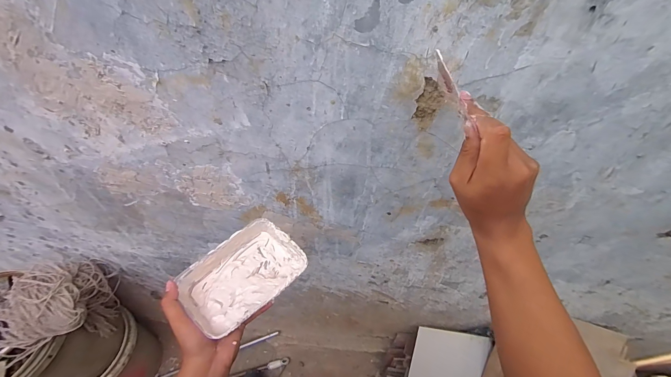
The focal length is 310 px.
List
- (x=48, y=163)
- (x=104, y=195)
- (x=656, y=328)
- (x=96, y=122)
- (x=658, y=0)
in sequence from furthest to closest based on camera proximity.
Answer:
(x=656, y=328) → (x=104, y=195) → (x=48, y=163) → (x=96, y=122) → (x=658, y=0)

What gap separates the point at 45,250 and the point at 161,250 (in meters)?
0.387

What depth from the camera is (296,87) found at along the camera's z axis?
412 mm

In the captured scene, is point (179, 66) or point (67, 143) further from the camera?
point (67, 143)

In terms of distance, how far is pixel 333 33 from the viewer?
13.94 inches

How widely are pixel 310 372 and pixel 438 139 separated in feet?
4.458

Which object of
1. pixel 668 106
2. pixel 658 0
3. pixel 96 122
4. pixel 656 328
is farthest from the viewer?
pixel 656 328

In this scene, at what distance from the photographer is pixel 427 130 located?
1.470 ft

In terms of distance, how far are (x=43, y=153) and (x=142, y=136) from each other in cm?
22.5

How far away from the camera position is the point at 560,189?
0.528 m

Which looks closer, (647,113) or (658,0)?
(658,0)

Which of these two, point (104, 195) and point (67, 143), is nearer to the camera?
point (67, 143)

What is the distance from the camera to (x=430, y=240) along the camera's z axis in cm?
69.3

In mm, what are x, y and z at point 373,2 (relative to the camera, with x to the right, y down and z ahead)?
(40, -196, 326)

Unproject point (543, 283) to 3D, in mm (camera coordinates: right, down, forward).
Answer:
(218, 100, 323)

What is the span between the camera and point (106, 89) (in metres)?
0.440

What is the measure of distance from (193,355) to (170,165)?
0.327 meters

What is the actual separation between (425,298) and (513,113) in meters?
0.695

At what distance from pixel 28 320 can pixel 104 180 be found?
0.428 metres

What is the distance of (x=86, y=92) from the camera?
0.450 metres

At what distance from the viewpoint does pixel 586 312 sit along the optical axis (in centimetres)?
93.1

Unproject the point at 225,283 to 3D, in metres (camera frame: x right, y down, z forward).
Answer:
(-0.166, 0.143, 0.467)

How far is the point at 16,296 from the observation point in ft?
2.407
